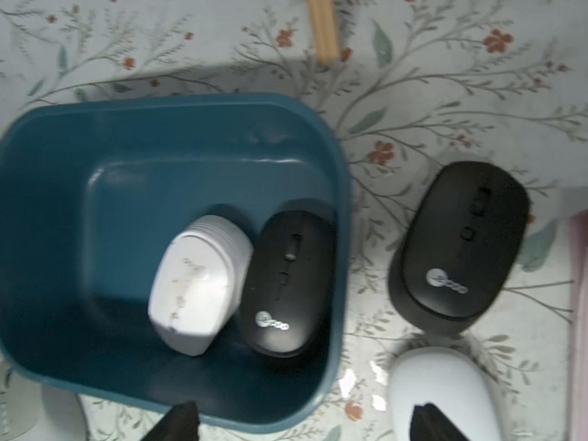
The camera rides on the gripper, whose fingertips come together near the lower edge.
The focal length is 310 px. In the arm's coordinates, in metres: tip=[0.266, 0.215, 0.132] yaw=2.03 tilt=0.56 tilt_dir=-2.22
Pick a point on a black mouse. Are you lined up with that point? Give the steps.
Black mouse: at (458, 249)
Spot straight below the gripper: (339, 361)
Offset right in the image ~ 0.060 m
Offset up in the image ~ 0.052 m
Image right, in the arm's axes = (cos(yaw), sin(yaw)) = (cos(2.03), sin(2.03)) = (-0.443, 0.896)
Image up, in the arm's axes = (-sin(yaw), cos(yaw)) = (-0.896, -0.443)
Move = offset right * image right + offset up * image up = 0.060 * (-0.443, 0.896) + 0.052 * (-0.896, -0.443) = (-0.073, 0.031) m
Target = tip + move = (0.266, 0.215) + (-0.073, 0.031) = (0.193, 0.246) m
Length of the move = sqrt((-0.073)**2 + 0.031**2) = 0.079 m
Lined up (within 0.02 m)? 0.079 >= 0.02, so no
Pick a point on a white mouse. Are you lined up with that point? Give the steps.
White mouse: at (36, 423)
Spot straight below the gripper: (339, 361)
Offset right in the image ~ -0.249 m
Offset up in the image ~ -0.079 m
Image right, in the arm's axes = (cos(yaw), sin(yaw)) = (cos(2.03), sin(2.03)) = (-0.443, 0.896)
Image up, in the arm's axes = (-sin(yaw), cos(yaw)) = (-0.896, -0.443)
Move = offset right * image right + offset up * image up = -0.249 * (-0.443, 0.896) + (-0.079) * (-0.896, -0.443) = (0.181, -0.188) m
Target = tip + move = (0.266, 0.215) + (0.181, -0.188) = (0.447, 0.027) m
Length of the move = sqrt(0.181**2 + (-0.188)**2) = 0.261 m
Lined up (within 0.02 m)? 0.261 >= 0.02, so no
